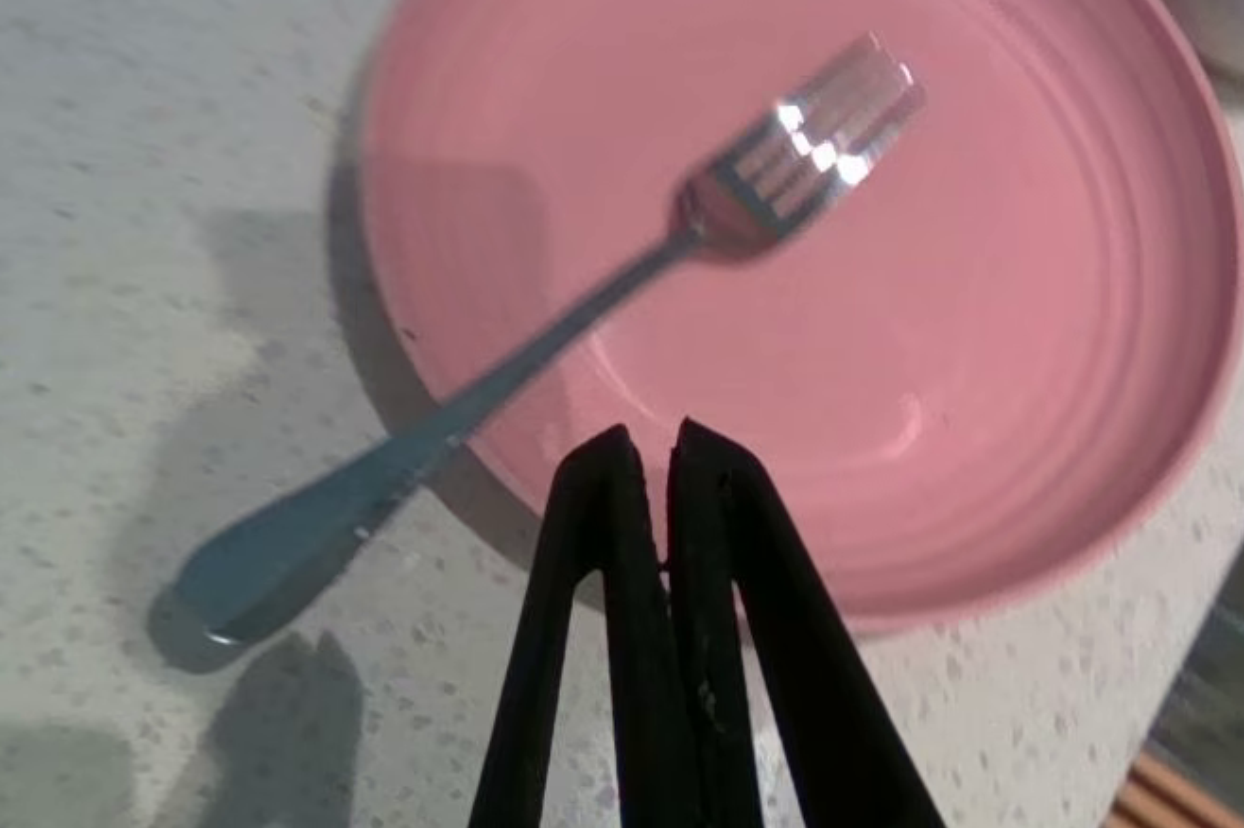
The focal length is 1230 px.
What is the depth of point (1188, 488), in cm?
28.4
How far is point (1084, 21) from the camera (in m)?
0.28
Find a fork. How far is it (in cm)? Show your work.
Position in the image: (537, 365)
Endpoints: (179, 637), (909, 74)
Apparent size = sqrt((909 - 179)^2 + (637 - 74)^2) = 922 px
True size ≈ 20.3 cm
Depth = focal length * true size / apparent size = 1230 * 20.3 / 922 = 27.1 cm
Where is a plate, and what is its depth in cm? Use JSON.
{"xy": [847, 222], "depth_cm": 27.6}
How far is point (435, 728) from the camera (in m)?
0.26
